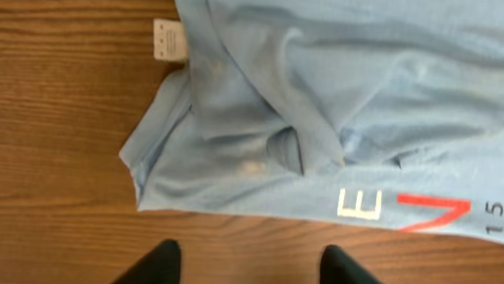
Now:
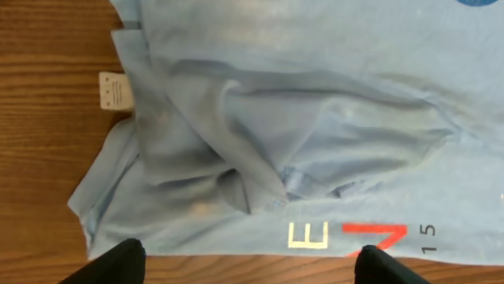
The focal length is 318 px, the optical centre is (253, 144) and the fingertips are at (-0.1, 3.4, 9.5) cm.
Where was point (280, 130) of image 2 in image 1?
[343, 86]
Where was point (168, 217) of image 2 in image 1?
[216, 173]
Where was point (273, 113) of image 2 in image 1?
[337, 67]
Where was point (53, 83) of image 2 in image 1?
[108, 30]
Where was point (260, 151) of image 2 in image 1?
[320, 109]
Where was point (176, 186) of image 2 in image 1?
[227, 143]
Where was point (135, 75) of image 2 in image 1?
[192, 23]
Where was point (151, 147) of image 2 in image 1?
[205, 100]
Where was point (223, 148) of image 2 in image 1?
[280, 104]
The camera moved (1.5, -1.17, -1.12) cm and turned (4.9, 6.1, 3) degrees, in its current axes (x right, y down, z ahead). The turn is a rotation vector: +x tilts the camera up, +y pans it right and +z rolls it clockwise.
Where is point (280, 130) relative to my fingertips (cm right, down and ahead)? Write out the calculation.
Same point in image 1: (343, 86)
Lens distortion: small
Without the rotation = (343, 86) rotated by (-4.9, -6.1, -3) degrees = (304, 111)
Shift in x = 304 − 280 = 24 px
Pixels from centre = 304 − 253 = 51 px
Depth = (focal length × move right − pixels from centre × move ahead) ÷ shift = (318 × 1.5 − 51 × (-1.12)) ÷ 24 = (477 − (-57.12)) ÷ 24 = 534.12 ÷ 24 = 22.3 cm
Right of the camera = (x − centre x) × depth ÷ focal length = (280 − 253) × 22.3 ÷ 318 = 1.9 cm
Down from the camera = (y − centre y) × depth ÷ focal length = (130 − 144) × 22.3 ÷ 318 = -1.0 cm
From the fingertips = (right, down, depth) − fingertips = (1.9, -1.0, 22.3) − (-0.1, 3.4, 9.5) = (2.0, -4.4, 12.8) cm
Is that point where the fingertips would close? no
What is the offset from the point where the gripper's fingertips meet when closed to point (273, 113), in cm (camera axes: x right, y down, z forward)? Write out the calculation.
Same point in image 1: (337, 67)
Lens distortion: small
Without the rotation = (337, 67) rotated by (-4.9, -6.1, -3) degrees = (297, 93)
Shift in x = 297 − 273 = 24 px
Pixels from centre = 297 − 253 = 44 px
Depth = (focal length × move right − pixels from centre × move ahead) ÷ shift = (318 × 1.5 − 44 × (-1.12)) ÷ 24 = (477 − (-49.28)) ÷ 24 = 526.28 ÷ 24 = 21.9 cm
Right of the camera = (x − centre x) × depth ÷ focal length = (273 − 253) × 21.9 ÷ 318 = 1.4 cm
Down from the camera = (y − centre y) × depth ÷ focal length = (113 − 144) × 21.9 ÷ 318 = -2.1 cm
From the fingertips = (right, down, depth) − fingertips = (1.4, -2.1, 21.9) − (-0.1, 3.4, 9.5) = (1.5, -5.5, 12.4) cm
Is that point where the fingertips would close? no
